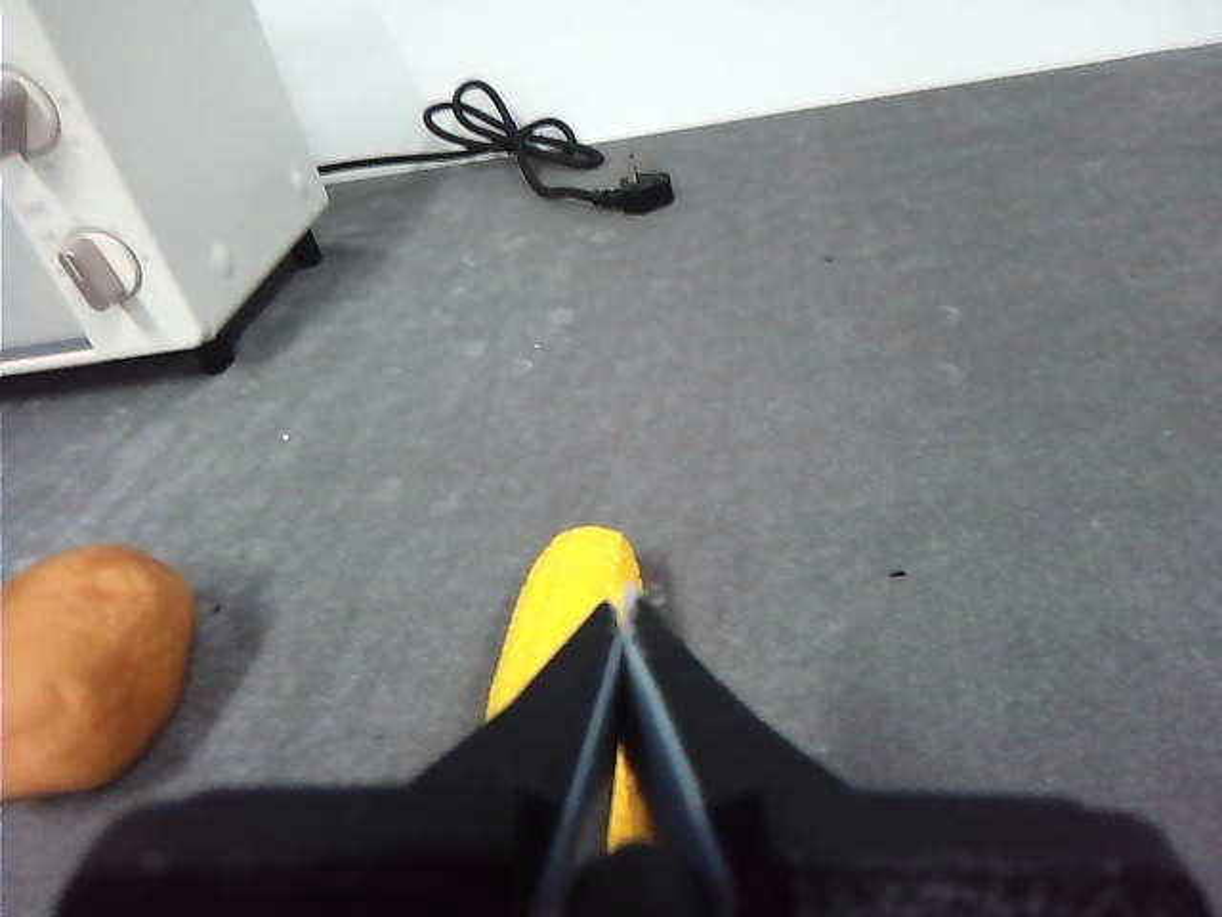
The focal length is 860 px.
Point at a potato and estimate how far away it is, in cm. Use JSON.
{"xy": [86, 667], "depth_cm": 24.7}
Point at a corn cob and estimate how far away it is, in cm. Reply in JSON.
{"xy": [562, 612], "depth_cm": 23.7}
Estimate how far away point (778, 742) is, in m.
0.089
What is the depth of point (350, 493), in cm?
37.3
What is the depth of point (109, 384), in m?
0.499
